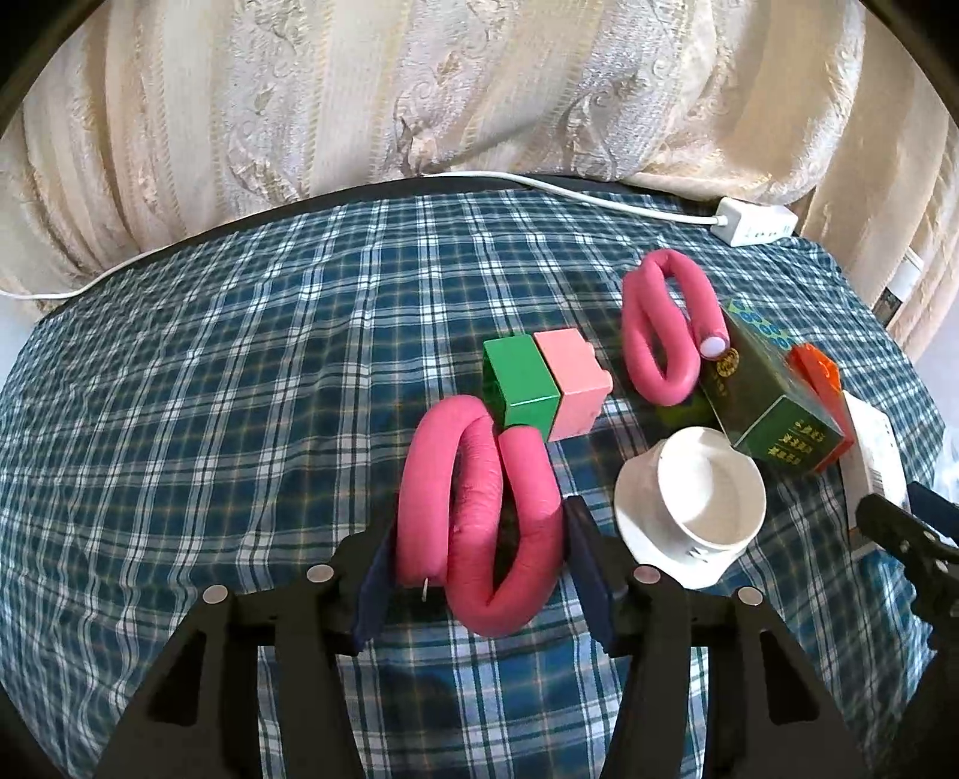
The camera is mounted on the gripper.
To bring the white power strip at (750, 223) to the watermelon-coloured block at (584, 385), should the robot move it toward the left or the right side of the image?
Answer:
left
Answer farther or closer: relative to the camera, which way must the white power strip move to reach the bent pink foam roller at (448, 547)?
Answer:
closer
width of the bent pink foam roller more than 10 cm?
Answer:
no
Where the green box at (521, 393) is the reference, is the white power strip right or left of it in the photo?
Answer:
right
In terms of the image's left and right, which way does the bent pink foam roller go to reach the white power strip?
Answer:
right
